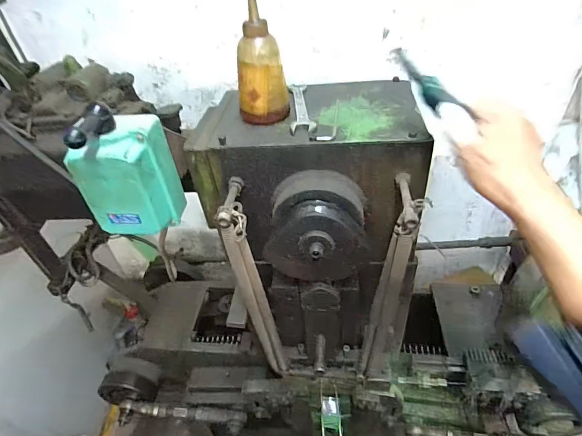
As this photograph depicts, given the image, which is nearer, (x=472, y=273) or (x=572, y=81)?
(x=572, y=81)

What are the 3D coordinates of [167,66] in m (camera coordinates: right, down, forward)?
(-0.328, -0.402, 0.971)

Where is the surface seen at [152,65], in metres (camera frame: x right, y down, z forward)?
(-0.371, -0.409, 0.978)

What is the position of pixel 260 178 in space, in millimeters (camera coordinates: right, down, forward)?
(-40, -52, 473)

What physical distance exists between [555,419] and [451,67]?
2.706 feet

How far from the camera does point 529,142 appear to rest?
0.319m

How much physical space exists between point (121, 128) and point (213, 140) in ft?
0.365

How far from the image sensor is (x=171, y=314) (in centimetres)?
82.1

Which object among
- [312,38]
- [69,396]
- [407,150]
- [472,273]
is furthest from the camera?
[472,273]

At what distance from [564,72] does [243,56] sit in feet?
3.170

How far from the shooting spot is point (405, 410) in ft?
2.407

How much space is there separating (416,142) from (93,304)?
1343mm

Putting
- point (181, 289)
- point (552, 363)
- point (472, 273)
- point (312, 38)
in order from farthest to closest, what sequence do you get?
1. point (472, 273)
2. point (312, 38)
3. point (181, 289)
4. point (552, 363)

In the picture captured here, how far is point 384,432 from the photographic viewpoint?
1223 millimetres

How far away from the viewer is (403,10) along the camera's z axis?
875 mm

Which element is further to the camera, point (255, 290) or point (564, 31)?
point (564, 31)

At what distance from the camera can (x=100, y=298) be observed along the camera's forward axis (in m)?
1.379

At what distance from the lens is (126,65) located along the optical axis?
98.9cm

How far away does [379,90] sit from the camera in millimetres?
525

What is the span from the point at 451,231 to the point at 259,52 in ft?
3.595

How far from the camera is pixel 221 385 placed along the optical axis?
2.624ft

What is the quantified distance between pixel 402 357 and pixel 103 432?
1224mm

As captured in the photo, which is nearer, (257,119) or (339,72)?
(257,119)
